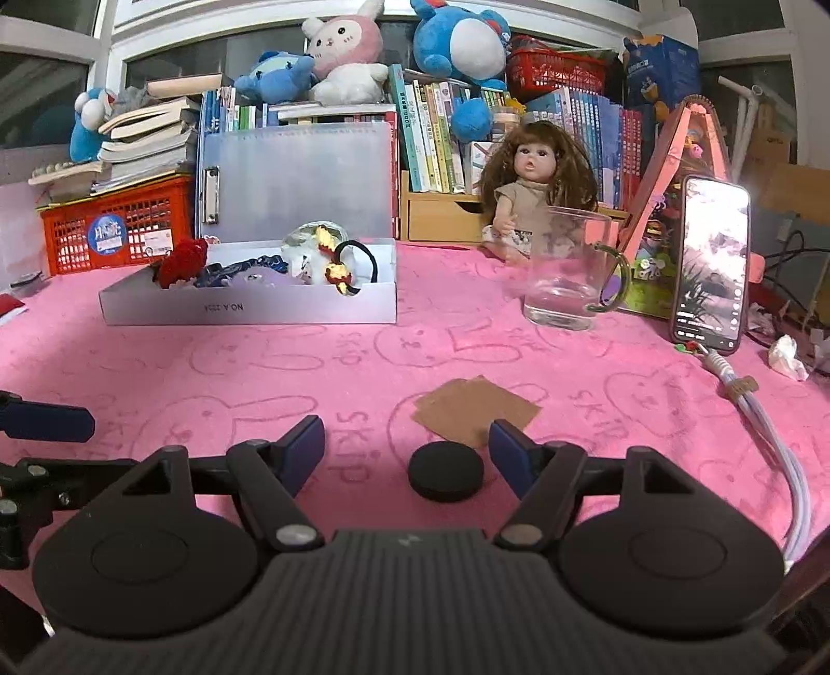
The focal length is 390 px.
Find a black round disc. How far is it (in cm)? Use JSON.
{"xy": [445, 470], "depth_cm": 16.1}
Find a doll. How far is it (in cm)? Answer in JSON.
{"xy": [537, 165], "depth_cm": 53.3}
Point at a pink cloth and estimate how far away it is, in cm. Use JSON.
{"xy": [612, 388], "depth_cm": 23.3}
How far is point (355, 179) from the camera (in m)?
0.60
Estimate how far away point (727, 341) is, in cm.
27.2
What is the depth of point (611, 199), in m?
0.70
